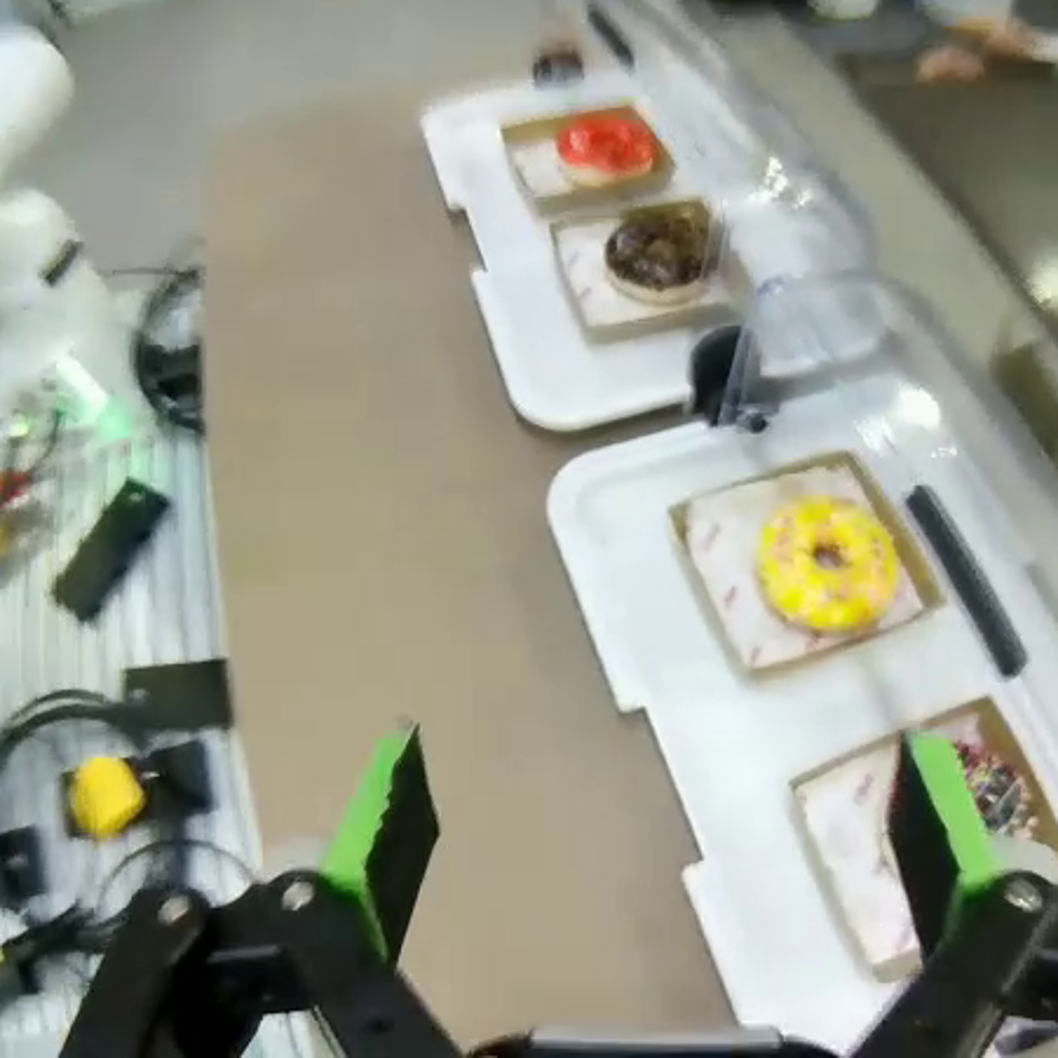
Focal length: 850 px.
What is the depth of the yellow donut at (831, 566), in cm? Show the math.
Physical size ≈ 9.3 cm
Edges: (758, 565), (899, 565)
Size in pixels = 899 - 758 = 141 px
Depth = focal length * physical size / size in pixels = 850 * 9.3 / 141 = 56.1 cm
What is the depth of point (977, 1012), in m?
0.069
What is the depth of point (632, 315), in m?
0.674
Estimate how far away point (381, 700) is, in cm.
51.9
